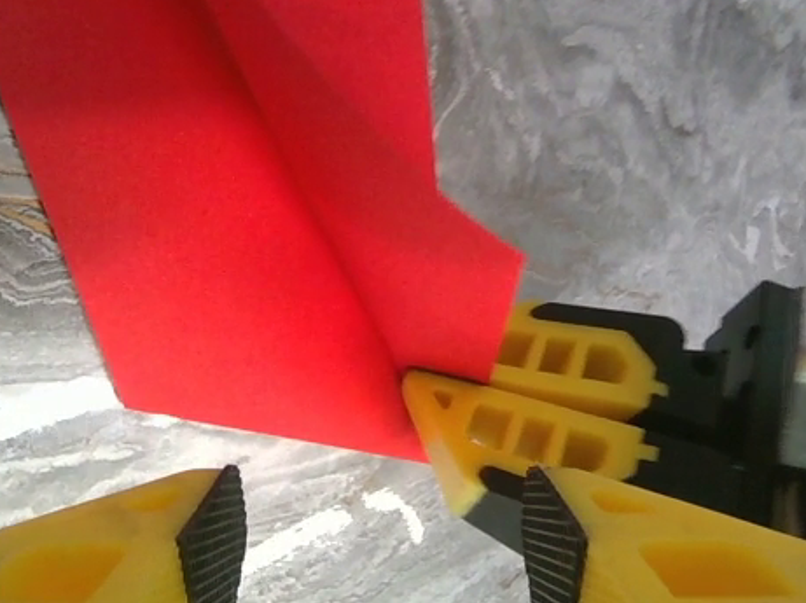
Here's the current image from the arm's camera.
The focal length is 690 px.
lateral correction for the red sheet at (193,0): left
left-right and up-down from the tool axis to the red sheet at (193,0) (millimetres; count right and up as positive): (-35, 59)
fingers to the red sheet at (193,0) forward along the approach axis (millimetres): 61
